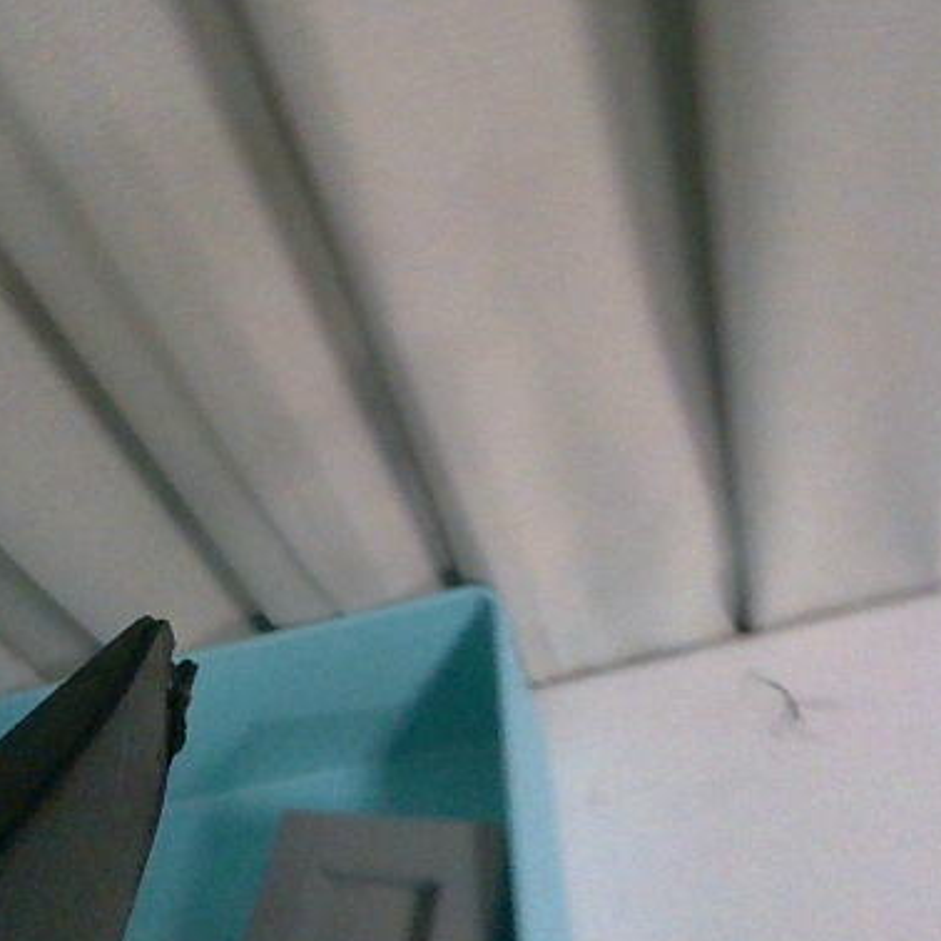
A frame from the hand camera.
is the slotted cube @ (382, 899) on the left of the claw?
(a) Yes
(b) No
a
In the camera image, which side of the hand is the box @ (407, 750) on: right or left?
(a) left
(b) right
a
